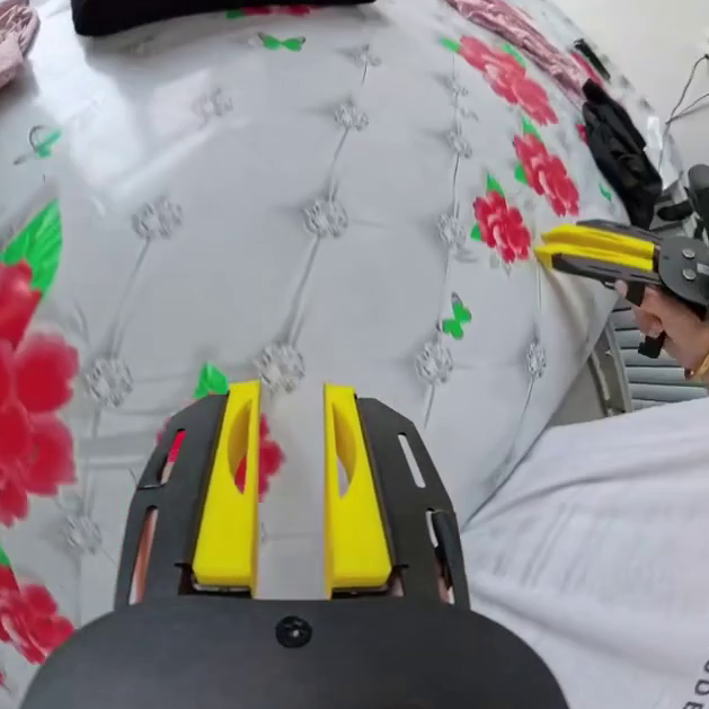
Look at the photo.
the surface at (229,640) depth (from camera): 4 cm
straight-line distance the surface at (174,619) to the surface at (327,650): 3 cm
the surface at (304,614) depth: 4 cm
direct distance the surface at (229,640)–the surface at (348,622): 2 cm
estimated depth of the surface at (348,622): 4 cm
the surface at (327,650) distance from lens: 4 cm
